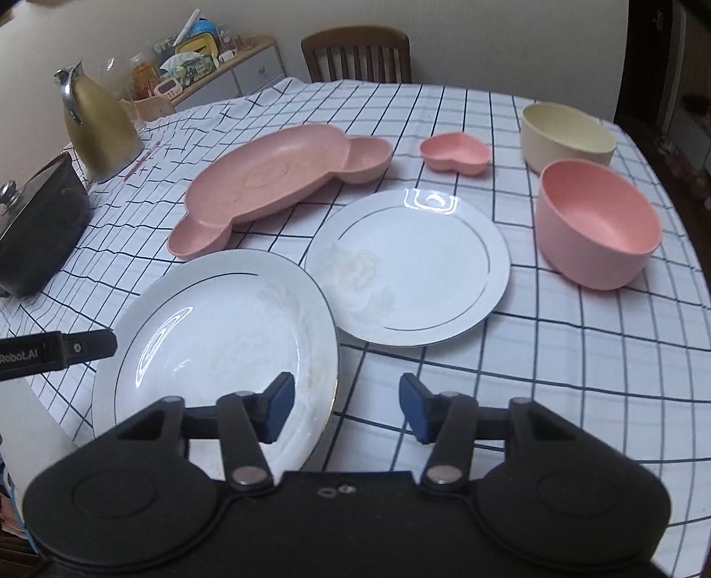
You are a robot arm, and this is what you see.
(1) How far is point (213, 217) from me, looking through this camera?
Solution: 32.7 cm
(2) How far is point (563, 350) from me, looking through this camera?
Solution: 19.3 cm
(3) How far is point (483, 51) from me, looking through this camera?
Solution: 80.8 cm
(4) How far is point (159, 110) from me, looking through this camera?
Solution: 68.5 cm
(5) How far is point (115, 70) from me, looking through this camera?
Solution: 62.7 cm
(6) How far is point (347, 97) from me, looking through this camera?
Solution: 48.2 cm
